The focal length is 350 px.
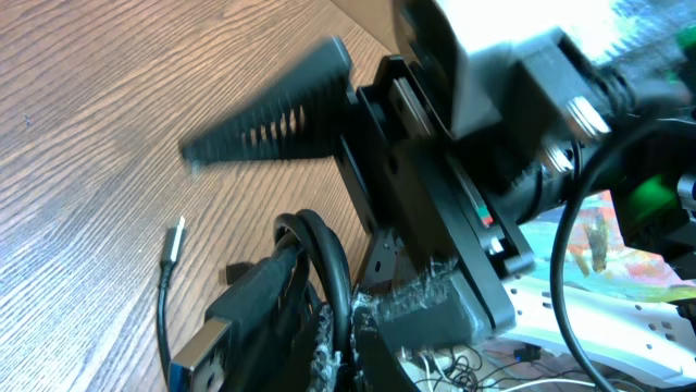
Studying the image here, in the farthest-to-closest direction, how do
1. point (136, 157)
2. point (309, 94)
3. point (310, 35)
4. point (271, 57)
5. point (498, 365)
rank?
point (498, 365), point (310, 35), point (271, 57), point (136, 157), point (309, 94)

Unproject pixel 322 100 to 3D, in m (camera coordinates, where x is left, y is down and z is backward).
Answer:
(0.012, -0.041, -0.152)

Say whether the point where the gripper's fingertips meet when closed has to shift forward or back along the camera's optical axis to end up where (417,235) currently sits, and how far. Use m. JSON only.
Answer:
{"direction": "forward", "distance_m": 0.035}

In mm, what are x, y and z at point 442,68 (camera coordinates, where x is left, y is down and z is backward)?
(-24, -33, -92)

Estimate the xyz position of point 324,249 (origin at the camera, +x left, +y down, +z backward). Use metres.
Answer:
(0.006, 0.014, -0.092)

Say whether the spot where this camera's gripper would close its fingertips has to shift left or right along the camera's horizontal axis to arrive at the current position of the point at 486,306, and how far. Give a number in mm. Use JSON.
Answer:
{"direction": "right", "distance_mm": 41}

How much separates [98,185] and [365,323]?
14.58 inches

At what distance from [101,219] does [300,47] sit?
1.369ft

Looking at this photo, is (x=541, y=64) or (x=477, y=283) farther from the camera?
(x=477, y=283)

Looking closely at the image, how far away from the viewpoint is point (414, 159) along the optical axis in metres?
0.122

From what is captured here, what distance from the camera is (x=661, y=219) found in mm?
154

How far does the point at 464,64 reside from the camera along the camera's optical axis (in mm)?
76

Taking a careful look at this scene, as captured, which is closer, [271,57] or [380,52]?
[271,57]

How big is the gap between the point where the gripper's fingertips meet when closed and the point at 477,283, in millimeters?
41

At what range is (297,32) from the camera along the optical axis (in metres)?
0.618

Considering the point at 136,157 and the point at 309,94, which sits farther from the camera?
the point at 136,157

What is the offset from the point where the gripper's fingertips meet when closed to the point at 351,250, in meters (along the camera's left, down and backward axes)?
(-0.004, 0.039, -0.378)

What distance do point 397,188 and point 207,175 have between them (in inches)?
13.16

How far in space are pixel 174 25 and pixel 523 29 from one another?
1.761 ft

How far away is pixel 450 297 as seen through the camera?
0.103 metres

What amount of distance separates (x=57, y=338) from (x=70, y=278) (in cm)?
4.9

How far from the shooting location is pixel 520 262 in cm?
11.3

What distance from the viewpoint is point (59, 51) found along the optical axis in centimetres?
38.4

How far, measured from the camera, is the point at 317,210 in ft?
1.554

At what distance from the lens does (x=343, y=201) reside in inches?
19.84

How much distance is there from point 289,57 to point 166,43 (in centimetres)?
18.6

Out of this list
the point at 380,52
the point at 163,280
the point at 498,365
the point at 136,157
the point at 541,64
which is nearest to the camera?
the point at 541,64
